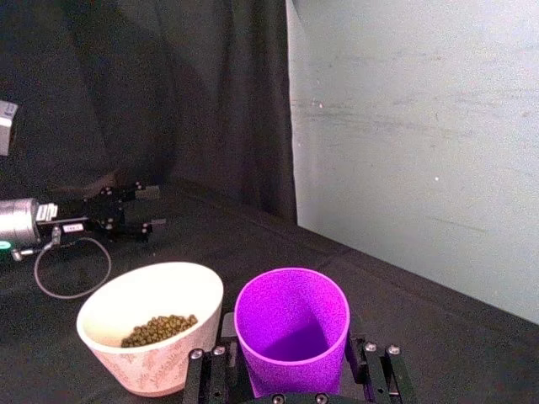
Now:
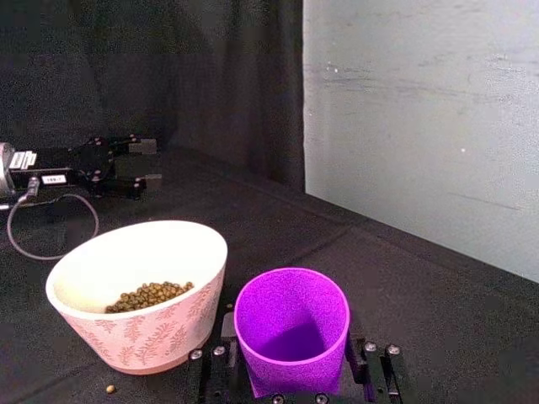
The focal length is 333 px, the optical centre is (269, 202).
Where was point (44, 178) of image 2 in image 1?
[64, 227]
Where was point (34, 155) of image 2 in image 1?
[56, 207]
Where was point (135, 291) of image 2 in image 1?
[146, 324]
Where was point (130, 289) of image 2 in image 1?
[141, 322]
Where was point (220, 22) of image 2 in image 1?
[213, 66]
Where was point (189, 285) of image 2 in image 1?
[192, 317]
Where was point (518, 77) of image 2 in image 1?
[477, 117]
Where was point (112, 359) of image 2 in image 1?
[131, 385]
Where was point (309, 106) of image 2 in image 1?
[297, 137]
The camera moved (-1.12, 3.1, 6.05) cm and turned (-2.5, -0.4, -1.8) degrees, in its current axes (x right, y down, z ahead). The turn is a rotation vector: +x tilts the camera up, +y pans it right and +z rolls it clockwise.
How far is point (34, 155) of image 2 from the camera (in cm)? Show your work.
Match in image 1: (56, 207)
Lens distortion: small
Without the rotation = (56, 207) rotated by (2.5, 0.4, 1.8) degrees = (59, 186)
Shift in y = 186 - 155 = 31 px
Pixels from centre = 186 - 202 = -16 px
Depth = (focal length · move down - pixels from centre · move ahead) / shift = (333 · 3.1 - (-16) · 6.05) / 31 = (1032.3 - (-96.8)) / 31 = 1129.1 / 31 = 36.4 cm
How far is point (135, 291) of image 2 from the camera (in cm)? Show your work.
Match in image 1: (146, 324)
Lens distortion: small
Without the rotation = (146, 324) rotated by (2.5, 0.4, 1.8) degrees = (147, 304)
Shift in y = 304 - 291 = 13 px
Pixels from centre = 304 - 202 = 102 px
Depth = (focal length · move down - pixels from centre · move ahead) / shift = (333 · 3.1 - 102 · 6.05) / 13 = (1032.3 - 617.1) / 13 = 415.2 / 13 = 31.9 cm
